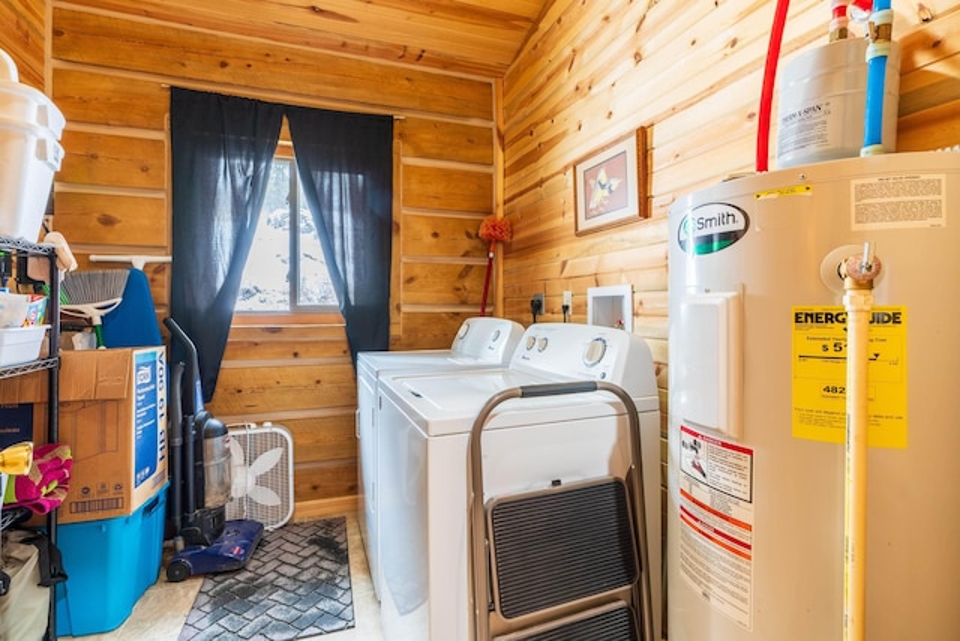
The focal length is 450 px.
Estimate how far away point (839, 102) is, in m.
0.852
